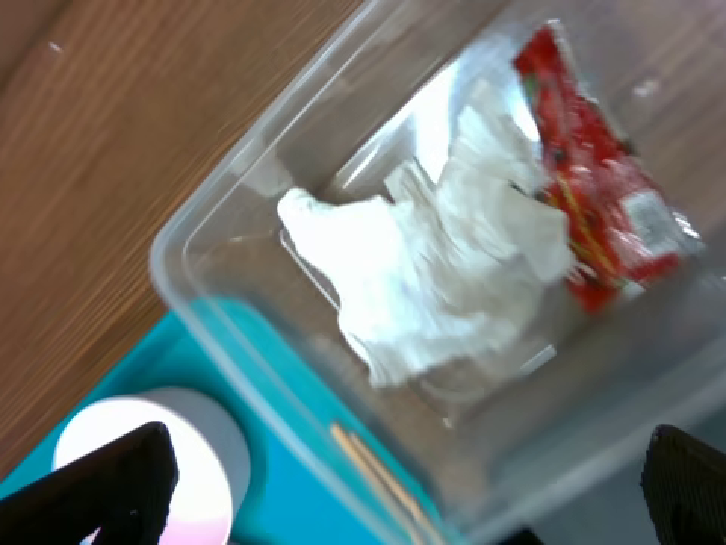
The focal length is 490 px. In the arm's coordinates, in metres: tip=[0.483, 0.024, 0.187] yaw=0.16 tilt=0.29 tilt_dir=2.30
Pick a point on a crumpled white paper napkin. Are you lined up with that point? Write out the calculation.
Crumpled white paper napkin: pixel (442, 273)
Spot straight below the gripper: (459, 279)
Error right in the image ≈ -0.009 m
Error up in the image ≈ 0.003 m
Image right, in the arm's axes = (cos(yaw), sin(yaw)) = (cos(0.16), sin(0.16)) = (0.987, 0.159)
Image up, in the arm's axes = (-sin(yaw), cos(yaw)) = (-0.159, 0.987)
Move = error right × image right + error up × image up = -0.009 × (0.987, 0.159) + 0.003 × (-0.159, 0.987) = (-0.009, 0.002) m
Goal = tip + move = (0.483, 0.024) + (-0.009, 0.002) = (0.474, 0.026) m
Distance to move = √((-0.009)² + 0.002²) = 0.009 m
Lined up (within 0.02 m)? 0.009 < 0.02, so yes
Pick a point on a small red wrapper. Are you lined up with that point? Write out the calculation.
Small red wrapper: pixel (593, 182)
Spot straight below the gripper: (459, 279)
Error right in the image ≈ 0.064 m
Error up in the image ≈ 0.049 m
Image right, in the arm's axes = (cos(yaw), sin(yaw)) = (cos(0.16), sin(0.16)) = (0.987, 0.159)
Image up, in the arm's axes = (-sin(yaw), cos(yaw)) = (-0.159, 0.987)
Move = error right × image right + error up × image up = 0.064 × (0.987, 0.159) + 0.049 × (-0.159, 0.987) = (0.055, 0.059) m
Goal = tip + move = (0.483, 0.024) + (0.055, 0.059) = (0.538, 0.083) m
Distance to move = √(0.055² + 0.059²) = 0.081 m
Lined up (within 0.02 m)? 0.081 ≥ 0.02, so no
